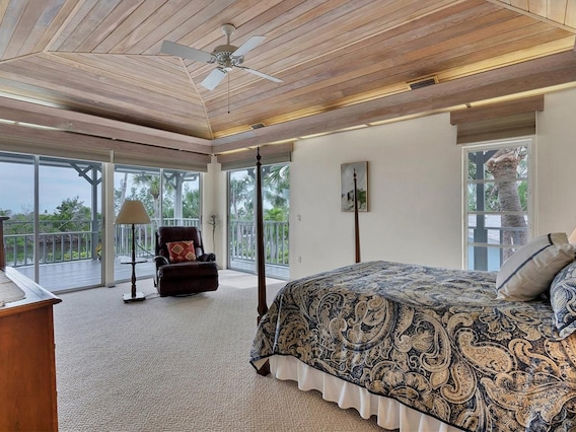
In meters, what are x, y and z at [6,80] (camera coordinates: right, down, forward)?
(-3.30, -1.59, 3.76)

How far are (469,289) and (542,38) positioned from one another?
2478mm

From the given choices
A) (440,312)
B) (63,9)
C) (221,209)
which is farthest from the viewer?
(221,209)

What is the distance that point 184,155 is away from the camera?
19.9 feet

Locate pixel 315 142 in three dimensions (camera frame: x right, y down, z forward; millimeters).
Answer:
(443, -1168, 5099)

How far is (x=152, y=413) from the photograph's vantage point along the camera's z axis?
1.92m

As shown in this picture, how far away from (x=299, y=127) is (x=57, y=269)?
4598 mm

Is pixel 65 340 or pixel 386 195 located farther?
pixel 386 195

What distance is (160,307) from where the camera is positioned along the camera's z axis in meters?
4.01

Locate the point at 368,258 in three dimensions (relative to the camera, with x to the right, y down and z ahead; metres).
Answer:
(1.12, 0.58, 4.46)

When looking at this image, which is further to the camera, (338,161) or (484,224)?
(338,161)

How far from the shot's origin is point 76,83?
398 cm

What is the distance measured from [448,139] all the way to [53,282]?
19.4 ft

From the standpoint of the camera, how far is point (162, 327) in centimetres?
334

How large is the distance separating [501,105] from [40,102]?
5672 millimetres

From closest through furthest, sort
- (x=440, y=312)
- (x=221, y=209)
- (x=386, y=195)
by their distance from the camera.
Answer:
1. (x=440, y=312)
2. (x=386, y=195)
3. (x=221, y=209)

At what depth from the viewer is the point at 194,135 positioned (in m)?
6.22

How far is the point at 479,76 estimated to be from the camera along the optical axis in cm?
336

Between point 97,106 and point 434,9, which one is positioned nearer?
point 434,9

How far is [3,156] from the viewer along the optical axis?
434cm

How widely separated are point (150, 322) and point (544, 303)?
340 centimetres

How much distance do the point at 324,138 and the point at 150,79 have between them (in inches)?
100

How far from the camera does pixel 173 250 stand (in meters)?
4.83
